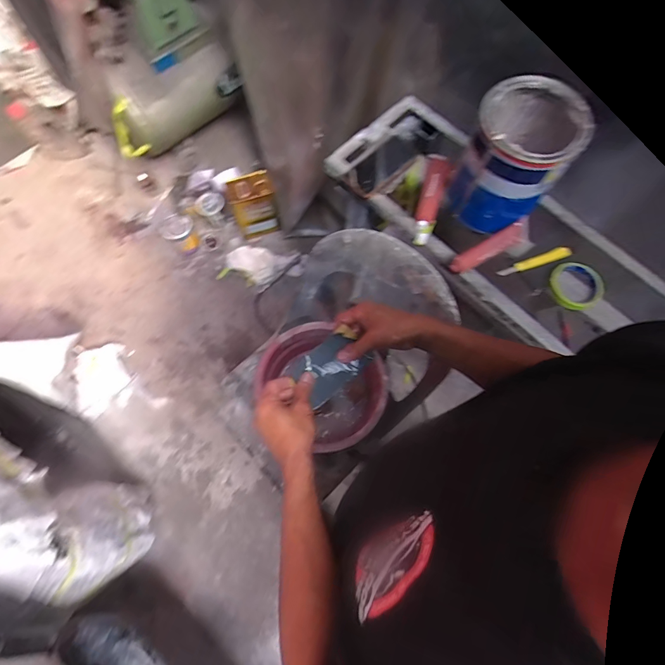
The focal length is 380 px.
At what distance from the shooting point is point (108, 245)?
5.465ft

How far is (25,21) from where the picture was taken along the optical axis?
5.026 feet

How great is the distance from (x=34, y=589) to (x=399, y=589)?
0.87 meters

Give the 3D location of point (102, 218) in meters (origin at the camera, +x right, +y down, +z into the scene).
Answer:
(-1.003, -0.497, 1.675)

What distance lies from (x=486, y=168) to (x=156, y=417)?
1.32m

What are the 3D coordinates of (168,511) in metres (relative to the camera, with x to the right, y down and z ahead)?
(-0.564, 0.616, 1.321)

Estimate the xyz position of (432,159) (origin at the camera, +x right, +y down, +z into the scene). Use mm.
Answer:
(217, -376, 833)

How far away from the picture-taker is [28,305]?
1590mm

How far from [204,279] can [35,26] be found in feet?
3.97

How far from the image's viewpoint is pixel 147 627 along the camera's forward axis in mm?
1200

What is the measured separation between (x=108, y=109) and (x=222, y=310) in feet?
2.72

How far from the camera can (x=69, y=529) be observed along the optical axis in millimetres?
852

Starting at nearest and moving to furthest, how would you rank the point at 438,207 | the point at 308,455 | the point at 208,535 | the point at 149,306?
the point at 308,455, the point at 438,207, the point at 208,535, the point at 149,306

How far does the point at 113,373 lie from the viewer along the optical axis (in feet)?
4.85

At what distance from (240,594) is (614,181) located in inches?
60.46

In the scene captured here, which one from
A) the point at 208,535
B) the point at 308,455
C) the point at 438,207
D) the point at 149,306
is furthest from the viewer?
the point at 149,306

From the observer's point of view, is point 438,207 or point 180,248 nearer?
point 438,207

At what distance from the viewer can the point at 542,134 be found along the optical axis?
0.69 meters

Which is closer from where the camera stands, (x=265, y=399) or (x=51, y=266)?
(x=265, y=399)

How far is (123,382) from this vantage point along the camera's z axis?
1.50 metres

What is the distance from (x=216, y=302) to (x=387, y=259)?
0.97 m

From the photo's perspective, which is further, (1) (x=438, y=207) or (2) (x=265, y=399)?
(1) (x=438, y=207)

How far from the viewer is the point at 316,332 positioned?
885mm
